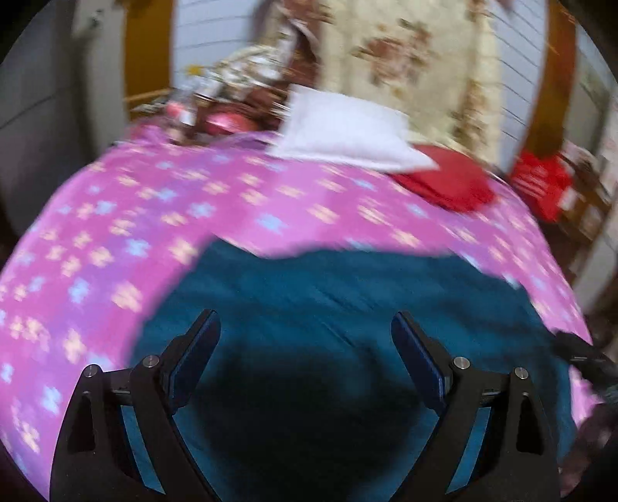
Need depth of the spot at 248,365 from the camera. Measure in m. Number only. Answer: 0.158
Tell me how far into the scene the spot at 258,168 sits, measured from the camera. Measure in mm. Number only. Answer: 500
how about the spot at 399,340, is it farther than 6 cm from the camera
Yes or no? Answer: Yes
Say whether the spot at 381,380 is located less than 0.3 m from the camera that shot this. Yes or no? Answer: Yes
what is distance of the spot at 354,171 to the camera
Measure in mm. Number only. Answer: 544
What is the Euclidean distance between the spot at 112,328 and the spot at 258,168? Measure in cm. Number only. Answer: 42.4
